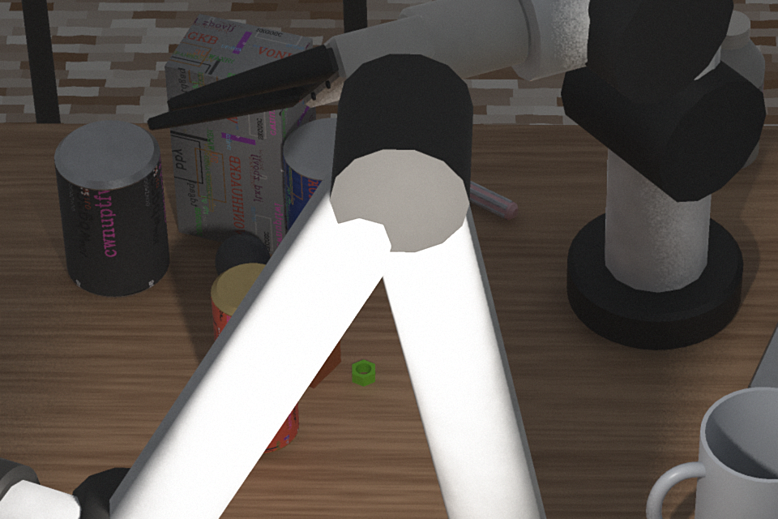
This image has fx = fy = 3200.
[request] How much is the width of the can at (113, 208)? No need to be exact. Spell it out.
[reply] Seven centimetres
[request] Checking: how far is the can at (113, 208) from the nut at (363, 368)? No need to be exact. Spell it out.
[reply] Twenty-one centimetres
[request] Let me know the depth of the nut. No need to be exact. Spell it out.
[reply] Two hundred twenty-two centimetres
[request] Next: overall length of the can at (113, 208). No need to be exact. Spell it out.
[reply] Thirteen centimetres
